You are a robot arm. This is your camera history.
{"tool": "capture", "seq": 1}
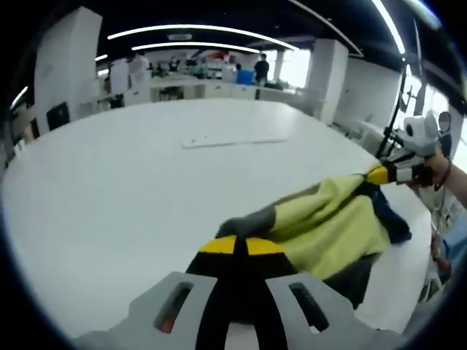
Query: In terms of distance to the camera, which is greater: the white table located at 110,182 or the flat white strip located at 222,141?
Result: flat white strip
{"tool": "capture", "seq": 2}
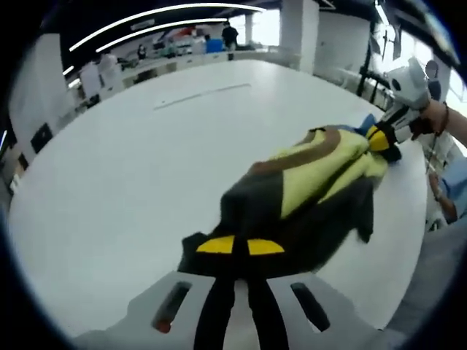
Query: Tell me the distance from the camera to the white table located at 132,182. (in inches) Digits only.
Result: 6.7
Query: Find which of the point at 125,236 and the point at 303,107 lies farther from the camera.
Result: point at 303,107
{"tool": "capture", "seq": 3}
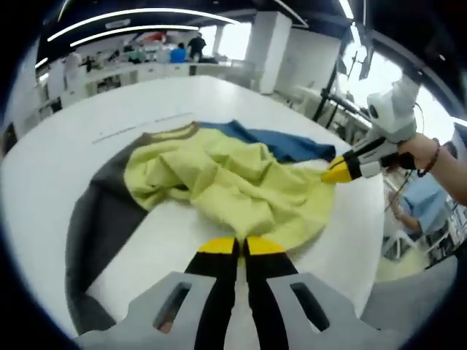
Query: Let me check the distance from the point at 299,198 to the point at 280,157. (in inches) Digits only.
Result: 4.9
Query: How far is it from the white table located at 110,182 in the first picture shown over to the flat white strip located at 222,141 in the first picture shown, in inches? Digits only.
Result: 11.1
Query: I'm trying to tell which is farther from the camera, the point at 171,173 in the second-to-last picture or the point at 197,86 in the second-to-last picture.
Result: point at 197,86 in the second-to-last picture
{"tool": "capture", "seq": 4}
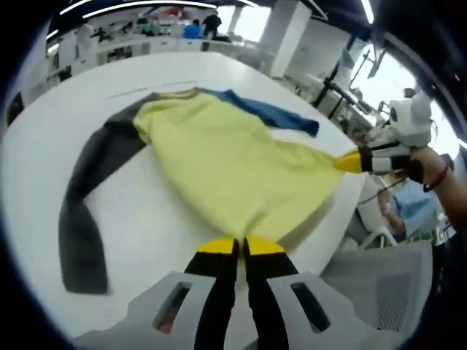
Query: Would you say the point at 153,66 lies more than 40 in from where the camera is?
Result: No
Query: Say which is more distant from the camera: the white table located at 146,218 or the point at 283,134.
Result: point at 283,134
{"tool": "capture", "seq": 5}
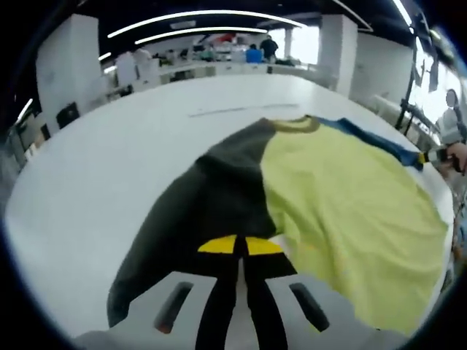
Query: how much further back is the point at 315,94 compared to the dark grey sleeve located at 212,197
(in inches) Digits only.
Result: 14.7
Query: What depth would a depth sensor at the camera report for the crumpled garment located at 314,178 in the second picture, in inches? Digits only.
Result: 4.8
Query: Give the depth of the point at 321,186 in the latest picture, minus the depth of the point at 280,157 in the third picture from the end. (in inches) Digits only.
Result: -5.7
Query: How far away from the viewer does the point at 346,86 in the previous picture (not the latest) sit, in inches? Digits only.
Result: 29.1
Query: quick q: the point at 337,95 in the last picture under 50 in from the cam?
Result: Yes
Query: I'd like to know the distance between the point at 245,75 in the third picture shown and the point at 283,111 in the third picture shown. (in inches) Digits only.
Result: 89.6
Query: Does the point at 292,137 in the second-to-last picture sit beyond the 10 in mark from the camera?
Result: Yes
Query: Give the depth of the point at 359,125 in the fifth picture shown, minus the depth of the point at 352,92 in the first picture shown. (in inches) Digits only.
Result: -113.1
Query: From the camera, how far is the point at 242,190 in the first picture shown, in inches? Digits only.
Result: 9.9
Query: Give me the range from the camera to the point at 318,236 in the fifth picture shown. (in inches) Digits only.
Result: 4.5
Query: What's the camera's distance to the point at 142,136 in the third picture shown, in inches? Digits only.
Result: 10.6
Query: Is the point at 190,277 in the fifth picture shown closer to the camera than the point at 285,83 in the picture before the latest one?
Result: Yes
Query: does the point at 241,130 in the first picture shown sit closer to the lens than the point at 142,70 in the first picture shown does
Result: Yes
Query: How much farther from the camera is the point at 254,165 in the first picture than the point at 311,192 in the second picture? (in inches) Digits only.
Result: 7.8
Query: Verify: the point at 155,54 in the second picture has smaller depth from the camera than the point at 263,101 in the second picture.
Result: No
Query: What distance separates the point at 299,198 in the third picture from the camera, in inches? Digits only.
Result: 7.7
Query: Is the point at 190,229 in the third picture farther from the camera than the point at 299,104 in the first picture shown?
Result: No
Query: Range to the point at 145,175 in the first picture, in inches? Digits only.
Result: 9.8
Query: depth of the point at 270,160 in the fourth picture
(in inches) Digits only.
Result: 9.4
